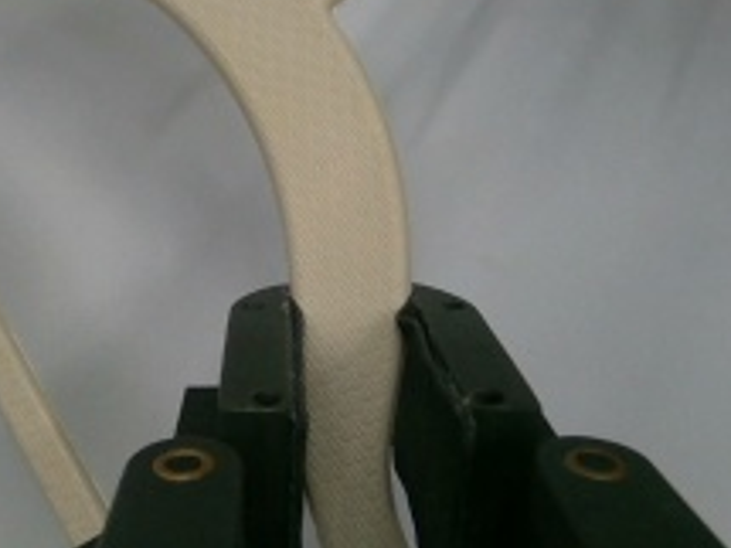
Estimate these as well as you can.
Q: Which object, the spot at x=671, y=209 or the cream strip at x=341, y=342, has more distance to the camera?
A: the spot at x=671, y=209
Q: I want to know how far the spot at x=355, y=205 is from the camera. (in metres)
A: approx. 0.092 metres
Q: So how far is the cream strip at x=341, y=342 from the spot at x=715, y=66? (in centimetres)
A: approx. 13.4 centimetres
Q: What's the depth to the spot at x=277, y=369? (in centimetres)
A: approx. 7.6 centimetres
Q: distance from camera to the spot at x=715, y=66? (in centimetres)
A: approx. 17.9 centimetres
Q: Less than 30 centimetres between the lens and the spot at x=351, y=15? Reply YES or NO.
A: YES
